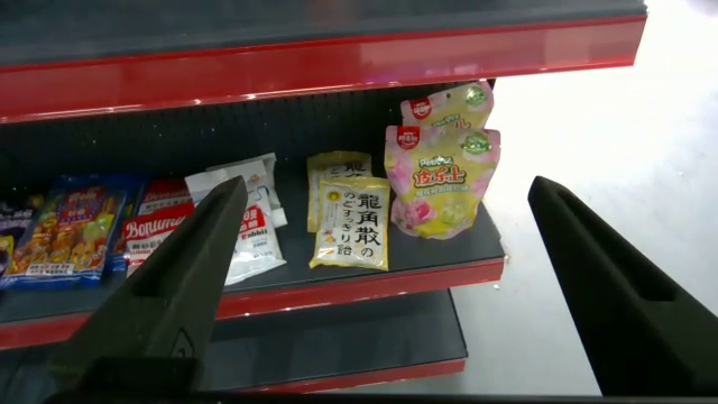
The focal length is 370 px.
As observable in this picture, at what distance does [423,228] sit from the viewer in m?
0.64

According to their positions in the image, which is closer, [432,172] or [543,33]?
[543,33]

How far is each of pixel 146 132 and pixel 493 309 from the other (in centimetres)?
96.0

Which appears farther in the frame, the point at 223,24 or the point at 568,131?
the point at 568,131

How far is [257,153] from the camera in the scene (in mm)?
762

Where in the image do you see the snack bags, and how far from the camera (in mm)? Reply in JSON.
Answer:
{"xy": [349, 225], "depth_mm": 648}

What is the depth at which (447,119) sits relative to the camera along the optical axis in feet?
1.91

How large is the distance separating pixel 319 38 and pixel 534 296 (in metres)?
1.04

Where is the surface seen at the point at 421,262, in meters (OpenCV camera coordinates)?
(0.104, 0.097, 0.630)

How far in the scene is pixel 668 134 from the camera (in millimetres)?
1415

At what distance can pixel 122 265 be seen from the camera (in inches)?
24.68

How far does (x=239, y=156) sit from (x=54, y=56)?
497 mm

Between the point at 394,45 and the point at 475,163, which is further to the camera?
the point at 475,163

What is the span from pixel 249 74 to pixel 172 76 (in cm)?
5.6

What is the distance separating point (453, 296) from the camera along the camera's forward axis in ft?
3.53

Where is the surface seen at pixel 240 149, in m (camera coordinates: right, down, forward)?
(-0.241, -0.112, 0.749)

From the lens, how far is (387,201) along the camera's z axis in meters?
0.69

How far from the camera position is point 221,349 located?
0.93 metres
